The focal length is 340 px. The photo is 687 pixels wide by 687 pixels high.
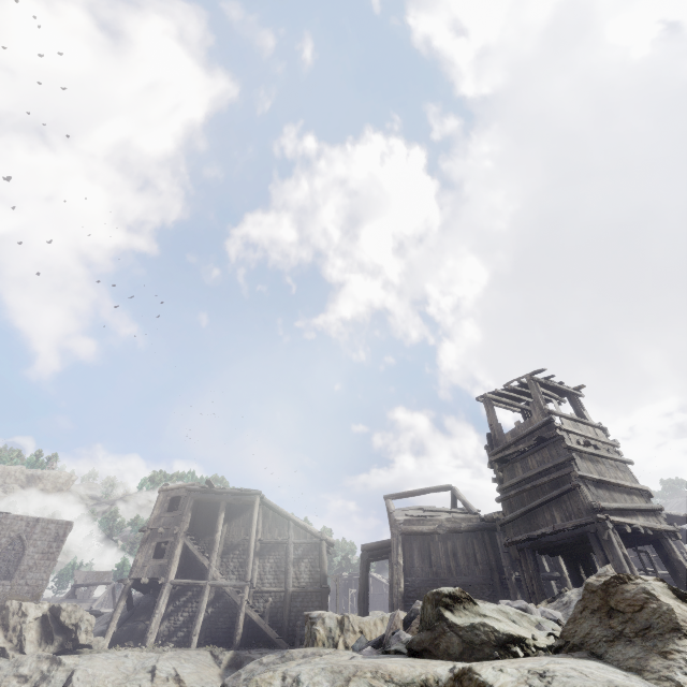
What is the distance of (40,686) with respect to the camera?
13805 millimetres

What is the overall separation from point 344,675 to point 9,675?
67.6ft

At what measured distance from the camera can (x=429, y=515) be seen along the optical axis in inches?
807

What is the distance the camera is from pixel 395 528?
19.7 meters

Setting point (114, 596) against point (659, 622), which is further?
point (114, 596)

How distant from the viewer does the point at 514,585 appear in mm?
15562

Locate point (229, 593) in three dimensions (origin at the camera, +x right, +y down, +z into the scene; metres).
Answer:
(-6.95, 15.17, 20.88)

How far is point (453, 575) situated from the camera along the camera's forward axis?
17891mm

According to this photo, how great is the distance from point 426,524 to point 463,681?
64.5 ft

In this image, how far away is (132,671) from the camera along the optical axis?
15391 millimetres

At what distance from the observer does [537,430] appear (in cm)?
1313

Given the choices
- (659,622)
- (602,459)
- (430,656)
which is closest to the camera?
(659,622)

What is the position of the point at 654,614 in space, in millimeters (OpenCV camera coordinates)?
(2433, 2122, 2689)

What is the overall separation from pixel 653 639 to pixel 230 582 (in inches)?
957

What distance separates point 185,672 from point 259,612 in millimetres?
6957

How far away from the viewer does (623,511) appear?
36.3ft

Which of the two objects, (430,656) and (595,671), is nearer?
(595,671)

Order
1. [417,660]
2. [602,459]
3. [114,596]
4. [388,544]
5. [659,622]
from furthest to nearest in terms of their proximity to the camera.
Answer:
[114,596]
[388,544]
[602,459]
[417,660]
[659,622]

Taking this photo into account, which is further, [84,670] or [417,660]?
[84,670]

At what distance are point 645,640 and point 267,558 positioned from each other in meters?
26.4

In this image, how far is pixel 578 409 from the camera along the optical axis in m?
14.6

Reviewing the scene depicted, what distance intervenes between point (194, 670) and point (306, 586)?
8.59 metres

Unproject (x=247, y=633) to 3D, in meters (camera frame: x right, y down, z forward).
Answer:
(-5.97, 18.04, 21.34)
